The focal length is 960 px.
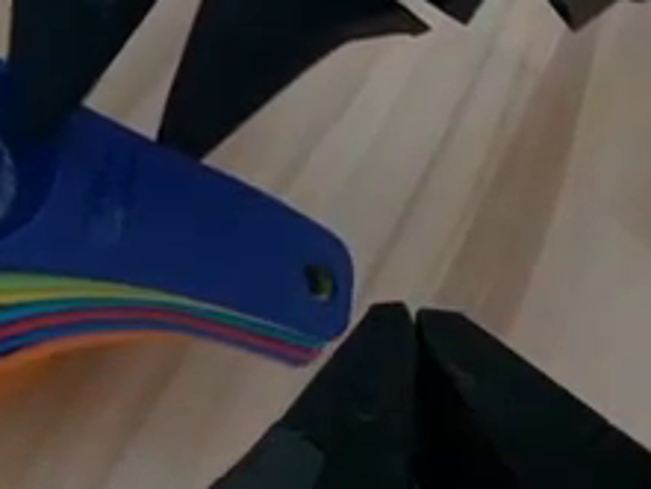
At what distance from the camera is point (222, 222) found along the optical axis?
22.4 cm

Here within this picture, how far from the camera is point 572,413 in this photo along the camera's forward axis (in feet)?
0.254

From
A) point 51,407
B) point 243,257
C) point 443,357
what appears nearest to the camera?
point 443,357

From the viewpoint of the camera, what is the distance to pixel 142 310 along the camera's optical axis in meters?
0.212

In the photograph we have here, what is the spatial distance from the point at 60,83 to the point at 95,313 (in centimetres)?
5.0

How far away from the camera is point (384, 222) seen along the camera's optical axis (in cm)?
32.8

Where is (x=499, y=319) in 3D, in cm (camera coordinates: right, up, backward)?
(5.9, -2.5, -32.7)

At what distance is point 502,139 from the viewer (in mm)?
365

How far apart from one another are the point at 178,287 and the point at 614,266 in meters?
0.203

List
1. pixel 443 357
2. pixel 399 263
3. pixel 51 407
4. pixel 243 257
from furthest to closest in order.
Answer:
pixel 399 263 > pixel 51 407 > pixel 243 257 > pixel 443 357

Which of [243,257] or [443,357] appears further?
[243,257]

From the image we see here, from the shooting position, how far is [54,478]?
0.828 ft

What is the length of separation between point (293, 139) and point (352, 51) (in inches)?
1.97

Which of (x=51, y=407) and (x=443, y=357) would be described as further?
(x=51, y=407)

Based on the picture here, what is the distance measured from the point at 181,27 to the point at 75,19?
0.472 feet

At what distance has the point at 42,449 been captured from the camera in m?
0.254

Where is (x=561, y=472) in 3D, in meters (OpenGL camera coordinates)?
(0.016, -0.016, -0.067)

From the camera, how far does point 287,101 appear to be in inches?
13.16

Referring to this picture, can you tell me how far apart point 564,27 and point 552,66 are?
0.025 metres

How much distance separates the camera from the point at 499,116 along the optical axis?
1.215 feet

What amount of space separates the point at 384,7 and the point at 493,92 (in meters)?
0.142

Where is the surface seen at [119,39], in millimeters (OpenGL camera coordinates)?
(-42, 42, -193)
